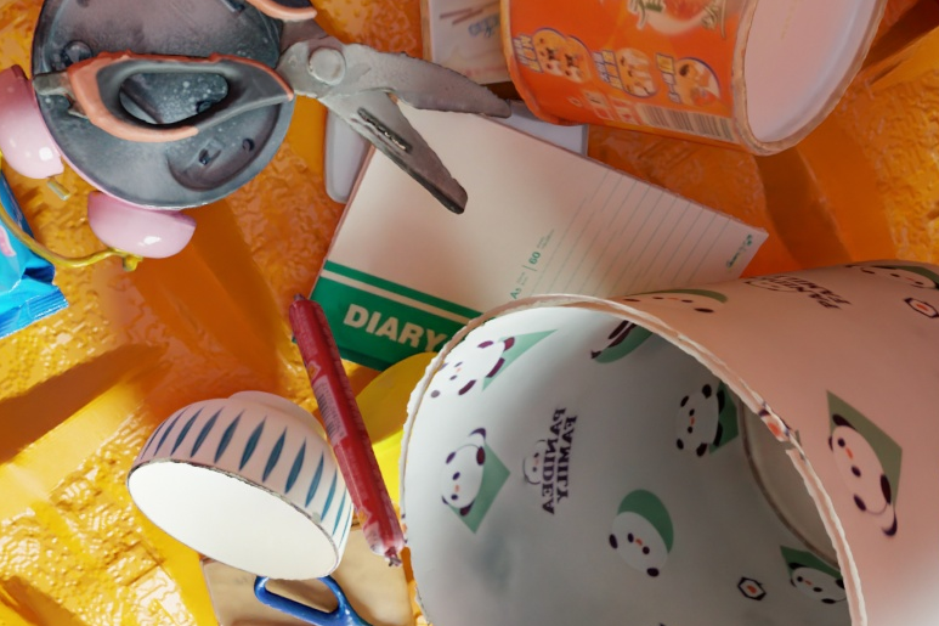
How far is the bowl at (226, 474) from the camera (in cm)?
57.8
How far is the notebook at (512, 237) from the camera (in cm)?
58.8
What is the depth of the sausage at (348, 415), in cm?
54.9
